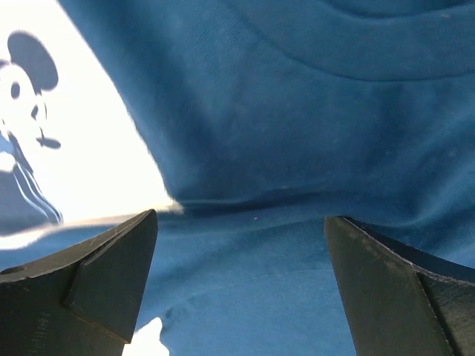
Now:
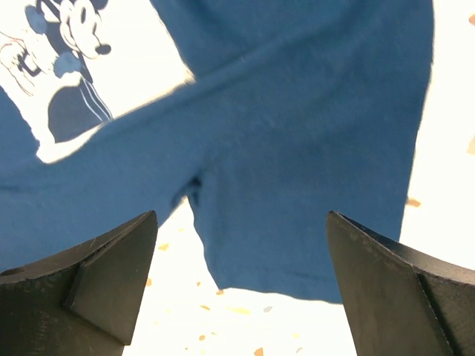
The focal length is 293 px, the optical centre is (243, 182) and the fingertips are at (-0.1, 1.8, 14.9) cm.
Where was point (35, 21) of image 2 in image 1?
out of view
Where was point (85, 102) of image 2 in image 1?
[22, 193]
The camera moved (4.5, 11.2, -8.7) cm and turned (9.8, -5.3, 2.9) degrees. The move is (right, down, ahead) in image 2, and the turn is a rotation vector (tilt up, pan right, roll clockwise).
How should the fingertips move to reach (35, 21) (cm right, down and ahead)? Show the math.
In image 1: out of view, so can't triangulate
Estimated depth ≈ 25.5 cm
Right of the camera ≈ -18.4 cm
Down from the camera ≈ -14.2 cm
Offset = (right, down, depth) - fingertips = (-18.4, -14.2, 25.5) - (-0.1, 1.8, 14.9) = (-18.3, -16.0, 10.6) cm
Would the fingertips close on that exact spot? no
